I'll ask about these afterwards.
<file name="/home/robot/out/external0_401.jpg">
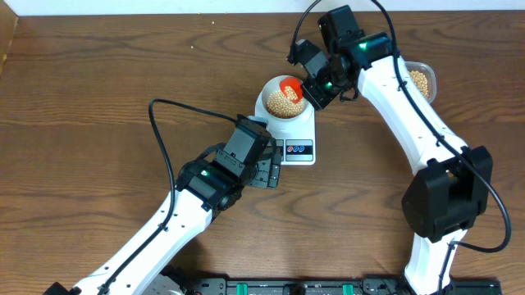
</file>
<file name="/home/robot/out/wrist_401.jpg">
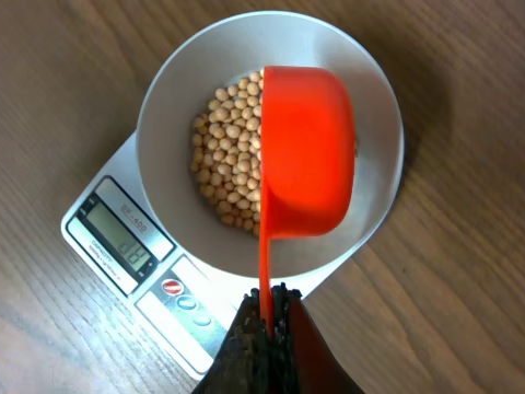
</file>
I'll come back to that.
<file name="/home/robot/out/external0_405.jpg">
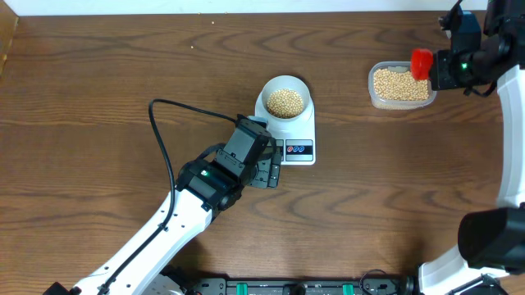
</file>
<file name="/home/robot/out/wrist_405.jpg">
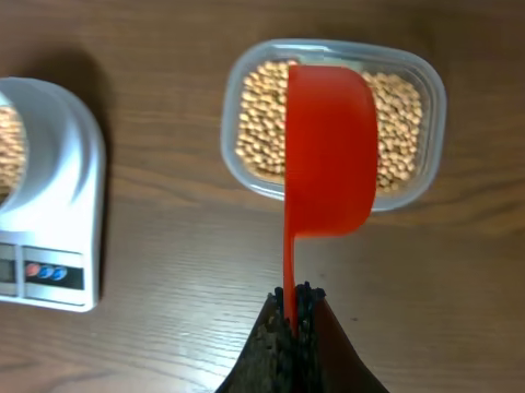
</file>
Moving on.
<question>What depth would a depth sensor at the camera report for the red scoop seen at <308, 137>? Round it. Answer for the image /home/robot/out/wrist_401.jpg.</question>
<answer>around 4 inches</answer>
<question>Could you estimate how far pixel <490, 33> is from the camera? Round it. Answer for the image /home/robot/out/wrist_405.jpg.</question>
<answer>around 12 inches</answer>
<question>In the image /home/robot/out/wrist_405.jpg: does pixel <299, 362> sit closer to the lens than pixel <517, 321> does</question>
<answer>yes</answer>
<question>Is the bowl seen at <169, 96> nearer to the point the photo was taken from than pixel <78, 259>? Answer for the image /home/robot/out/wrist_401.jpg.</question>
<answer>yes</answer>
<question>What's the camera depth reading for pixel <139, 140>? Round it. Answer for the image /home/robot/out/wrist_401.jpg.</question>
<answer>around 6 inches</answer>
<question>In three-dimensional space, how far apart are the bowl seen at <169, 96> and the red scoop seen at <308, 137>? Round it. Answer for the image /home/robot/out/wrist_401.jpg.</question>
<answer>around 4 inches</answer>
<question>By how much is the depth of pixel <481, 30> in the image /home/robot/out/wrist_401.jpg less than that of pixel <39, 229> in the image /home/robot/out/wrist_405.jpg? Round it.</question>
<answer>5 inches</answer>
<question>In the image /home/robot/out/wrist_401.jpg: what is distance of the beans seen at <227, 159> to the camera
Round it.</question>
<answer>around 8 inches</answer>
